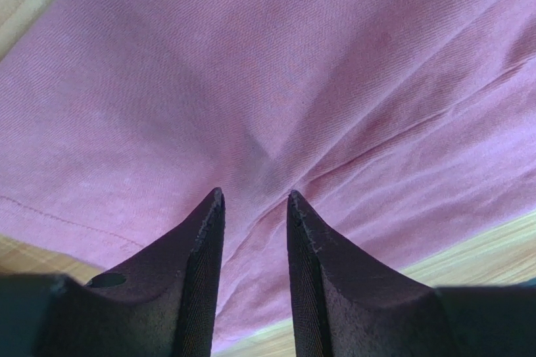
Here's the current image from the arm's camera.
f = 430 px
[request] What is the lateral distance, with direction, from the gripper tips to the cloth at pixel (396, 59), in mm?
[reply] 45 to the right
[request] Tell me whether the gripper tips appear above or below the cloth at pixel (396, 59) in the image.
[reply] below
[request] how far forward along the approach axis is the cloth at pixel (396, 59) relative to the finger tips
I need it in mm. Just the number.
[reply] 28
